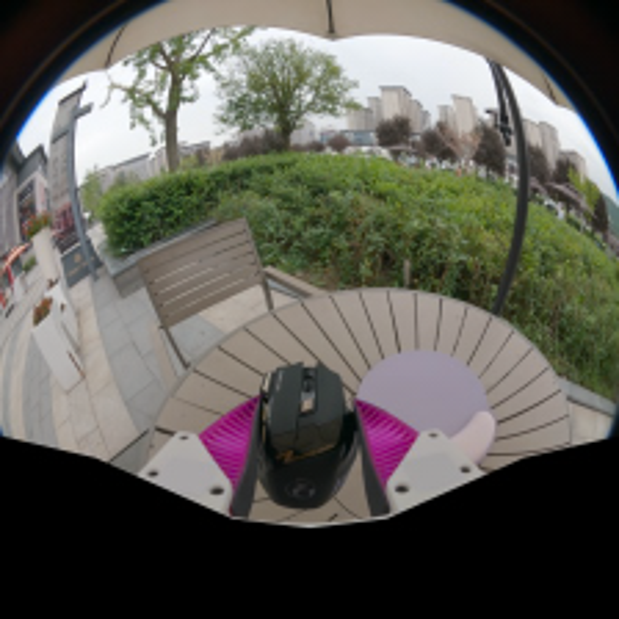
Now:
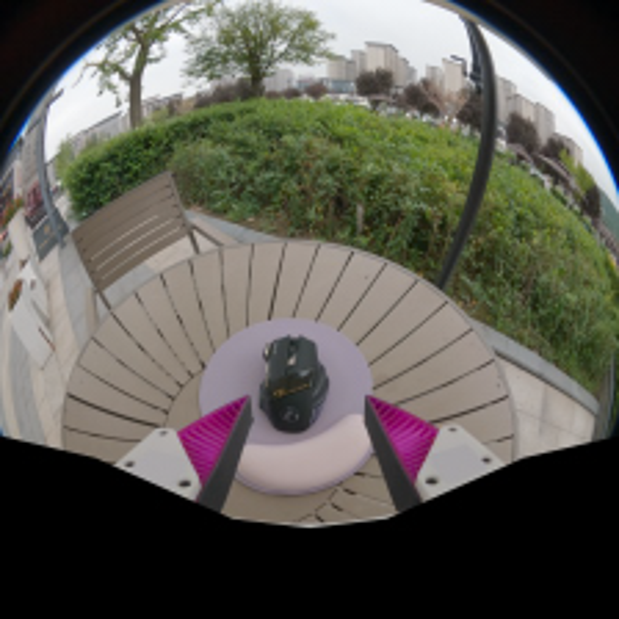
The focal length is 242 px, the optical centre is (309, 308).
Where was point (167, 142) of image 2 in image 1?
[208, 190]
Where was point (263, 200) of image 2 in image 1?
[311, 255]
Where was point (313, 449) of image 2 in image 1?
[464, 439]
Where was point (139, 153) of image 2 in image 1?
[181, 197]
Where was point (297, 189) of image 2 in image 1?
[346, 244]
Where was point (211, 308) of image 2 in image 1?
[343, 344]
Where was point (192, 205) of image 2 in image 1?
hidden
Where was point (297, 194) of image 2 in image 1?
[346, 250]
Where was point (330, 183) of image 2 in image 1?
[378, 239]
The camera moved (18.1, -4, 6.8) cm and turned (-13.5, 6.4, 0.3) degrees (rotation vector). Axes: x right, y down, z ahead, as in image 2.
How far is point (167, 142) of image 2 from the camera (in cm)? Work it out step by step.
Match in image 1: (208, 190)
Lens distortion: too large to triangulate
Estimated depth ≈ 218.6 cm
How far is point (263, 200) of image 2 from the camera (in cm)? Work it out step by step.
Match in image 1: (311, 255)
Lens distortion: too large to triangulate
Estimated depth ≈ 199.3 cm
